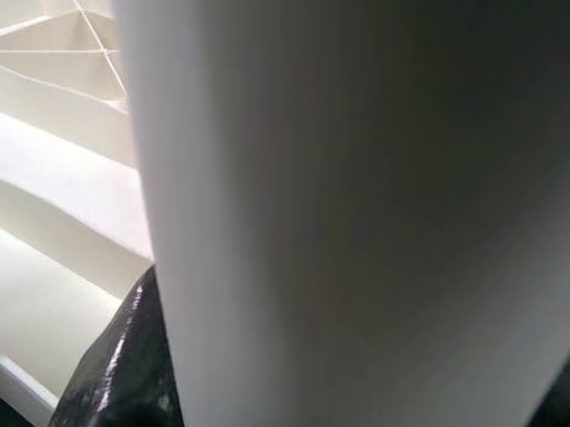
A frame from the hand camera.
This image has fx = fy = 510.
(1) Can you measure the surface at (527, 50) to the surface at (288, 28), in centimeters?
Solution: They're about 1.9 cm apart.
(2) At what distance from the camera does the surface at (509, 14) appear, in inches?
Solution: 1.5 in, roughly.
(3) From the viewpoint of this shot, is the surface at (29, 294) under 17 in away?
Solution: Yes.
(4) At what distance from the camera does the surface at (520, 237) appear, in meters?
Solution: 0.050 m, roughly.
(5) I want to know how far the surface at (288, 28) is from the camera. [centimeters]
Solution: It's roughly 4.1 cm from the lens.
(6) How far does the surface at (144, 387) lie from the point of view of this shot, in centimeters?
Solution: It's roughly 5.8 cm from the lens.
